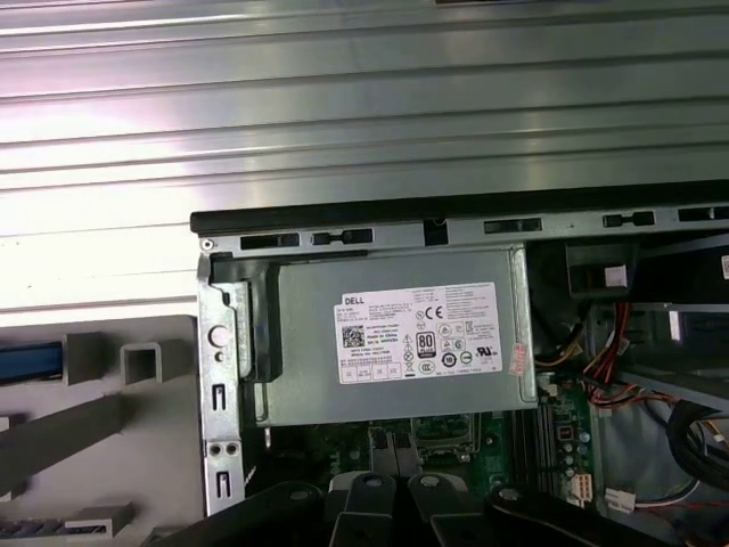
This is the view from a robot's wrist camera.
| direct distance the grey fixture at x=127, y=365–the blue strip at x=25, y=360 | 61 mm. |
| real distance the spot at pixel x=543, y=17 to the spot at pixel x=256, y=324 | 370 mm. |
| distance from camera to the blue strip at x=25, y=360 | 296 mm. |
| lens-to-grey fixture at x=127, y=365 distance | 329 mm. |
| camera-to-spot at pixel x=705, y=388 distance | 258 mm. |
